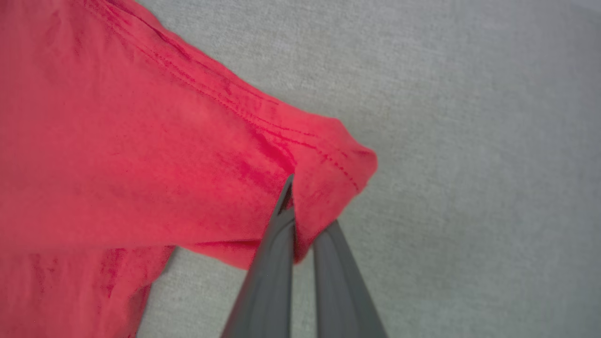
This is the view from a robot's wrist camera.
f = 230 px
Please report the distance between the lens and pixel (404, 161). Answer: Approx. 150 mm.
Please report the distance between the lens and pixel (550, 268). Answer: Approx. 148 mm.
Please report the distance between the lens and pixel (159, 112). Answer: Approx. 150 mm.
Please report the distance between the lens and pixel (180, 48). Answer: Approx. 155 mm.
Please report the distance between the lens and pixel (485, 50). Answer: Approx. 163 mm.
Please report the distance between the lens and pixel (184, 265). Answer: Approx. 142 mm.
